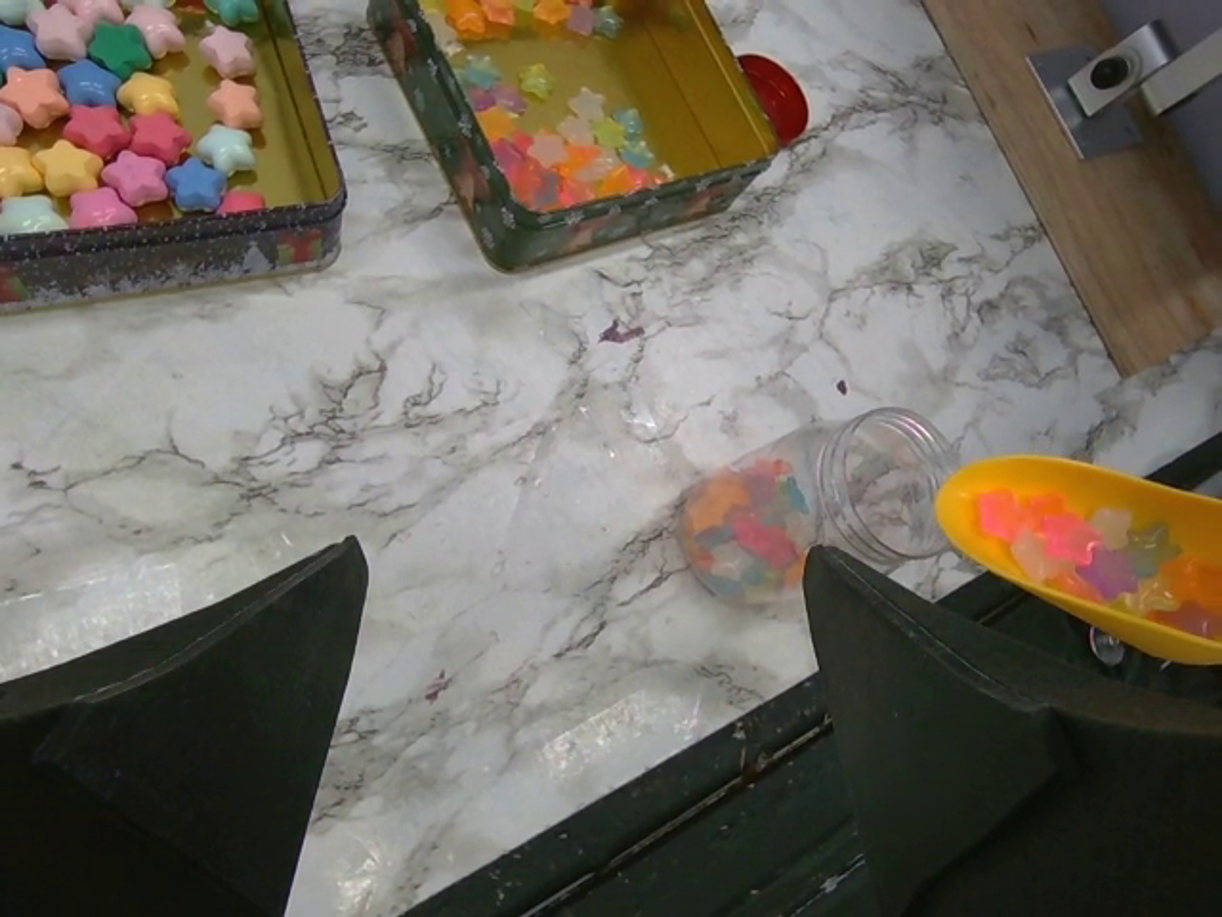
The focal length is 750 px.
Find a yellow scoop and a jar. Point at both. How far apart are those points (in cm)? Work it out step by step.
Yellow scoop: at (1093, 488), depth ≈ 27.1 cm
Jar: at (854, 486), depth ≈ 27.9 cm
Offset in the image plane ≈ 8.5 cm
Depth offset = 27.9 - 27.1 = 0.8 cm
Total distance = sqrt(offset in the image plane^2 + depth offset^2) = sqrt(8.5^2 + 0.8^2) = 8.5 cm
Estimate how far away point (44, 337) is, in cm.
30.1
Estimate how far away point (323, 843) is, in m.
0.294
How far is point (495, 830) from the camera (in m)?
0.319
